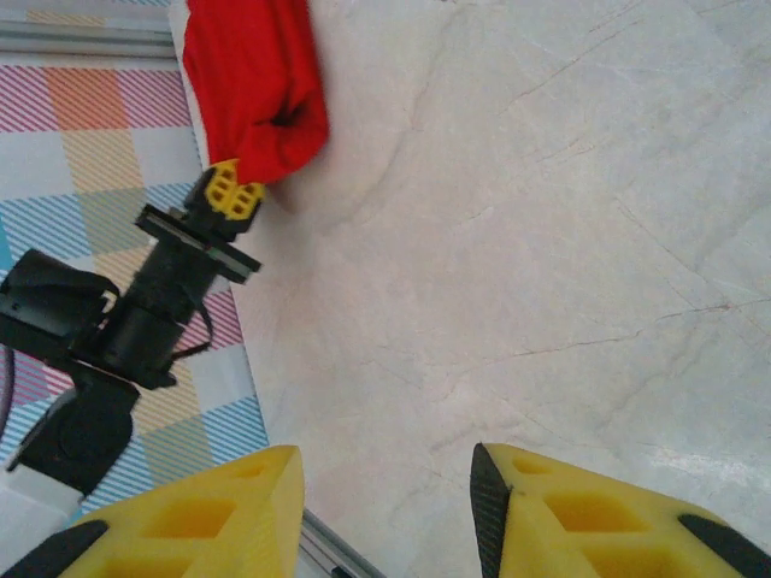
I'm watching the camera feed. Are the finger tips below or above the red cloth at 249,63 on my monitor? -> Below
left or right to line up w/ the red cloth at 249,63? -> Left
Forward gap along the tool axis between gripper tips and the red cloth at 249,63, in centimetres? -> 33.2 cm
